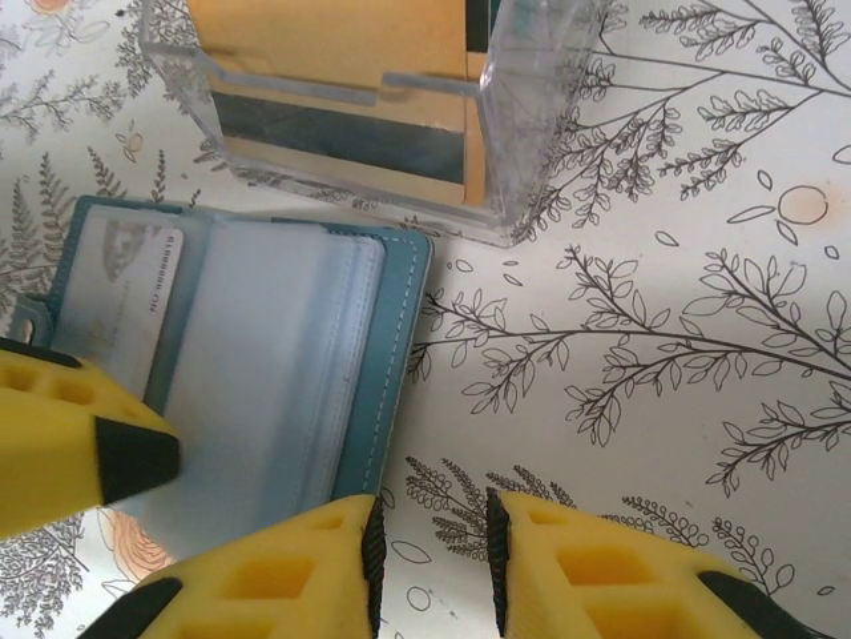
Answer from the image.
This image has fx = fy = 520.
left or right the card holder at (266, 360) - left
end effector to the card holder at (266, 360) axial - 57 millimetres
